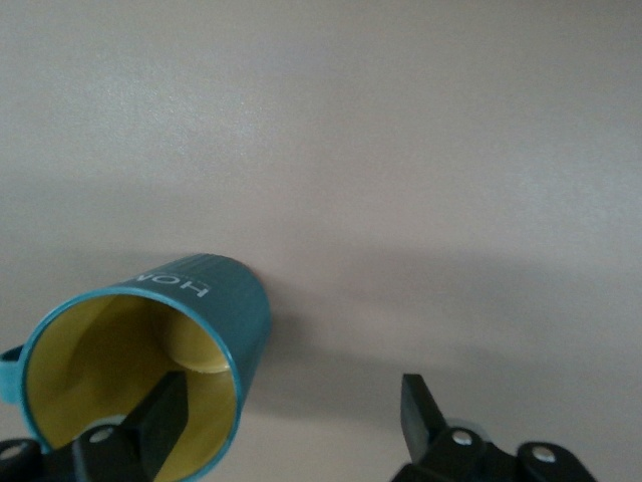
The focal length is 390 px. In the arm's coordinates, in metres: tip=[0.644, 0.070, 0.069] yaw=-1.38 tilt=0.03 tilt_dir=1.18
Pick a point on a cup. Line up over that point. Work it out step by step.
Cup: at (150, 360)
Spot straight below the gripper: (306, 330)
Error right in the image ≈ -0.089 m
Error up in the image ≈ -0.012 m
Image right, in the arm's axes = (cos(yaw), sin(yaw)) = (cos(-1.38), sin(-1.38)) = (0.190, -0.982)
Image up, in the arm's axes = (-sin(yaw), cos(yaw)) = (0.982, 0.190)
Move = error right × image right + error up × image up = -0.089 × (0.190, -0.982) + (-0.012) × (0.982, 0.190) = (-0.029, 0.085) m
New position = tip + move = (0.644, 0.070) + (-0.029, 0.085) = (0.615, 0.155) m
Distance to move = √((-0.029)² + 0.085²) = 0.090 m
Lined up before moving (within 0.02 m)? 0.090 ≥ 0.02, so no
